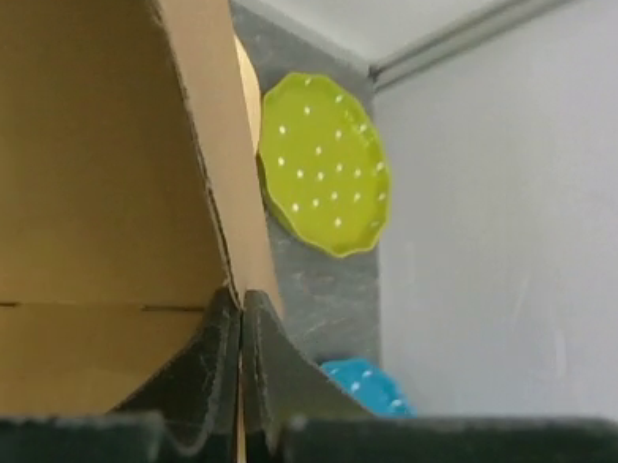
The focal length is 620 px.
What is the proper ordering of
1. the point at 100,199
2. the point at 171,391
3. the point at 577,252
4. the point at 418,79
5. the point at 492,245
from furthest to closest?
the point at 418,79 > the point at 492,245 > the point at 577,252 > the point at 100,199 > the point at 171,391

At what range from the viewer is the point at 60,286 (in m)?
0.253

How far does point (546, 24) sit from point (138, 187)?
1.917ft

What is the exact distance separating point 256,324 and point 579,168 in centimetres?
55.2

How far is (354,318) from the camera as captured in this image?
25.19 inches

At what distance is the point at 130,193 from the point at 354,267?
1.564 feet

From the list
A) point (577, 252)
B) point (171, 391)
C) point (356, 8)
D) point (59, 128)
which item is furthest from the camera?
point (356, 8)

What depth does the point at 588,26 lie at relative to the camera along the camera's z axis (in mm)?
620

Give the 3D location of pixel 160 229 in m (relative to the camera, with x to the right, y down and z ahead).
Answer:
(-0.052, -0.001, 0.213)

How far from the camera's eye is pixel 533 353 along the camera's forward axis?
590 millimetres

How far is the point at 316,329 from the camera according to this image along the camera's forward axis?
600mm

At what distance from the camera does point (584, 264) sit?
1.892 feet

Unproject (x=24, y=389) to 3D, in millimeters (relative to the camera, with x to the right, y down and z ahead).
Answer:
(-121, 67, 254)

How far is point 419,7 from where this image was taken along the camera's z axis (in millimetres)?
694

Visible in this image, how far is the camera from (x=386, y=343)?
67.2 centimetres

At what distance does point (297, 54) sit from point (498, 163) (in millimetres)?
246

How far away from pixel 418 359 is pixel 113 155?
546 mm

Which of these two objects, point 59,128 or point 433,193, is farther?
point 433,193

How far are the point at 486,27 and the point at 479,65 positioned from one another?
0.041 meters

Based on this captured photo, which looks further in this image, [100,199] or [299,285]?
[299,285]

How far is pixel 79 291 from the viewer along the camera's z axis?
0.834 ft

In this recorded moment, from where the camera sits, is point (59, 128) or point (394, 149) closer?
point (59, 128)

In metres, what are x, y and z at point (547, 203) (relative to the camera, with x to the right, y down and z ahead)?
(0.227, -0.028, 0.613)
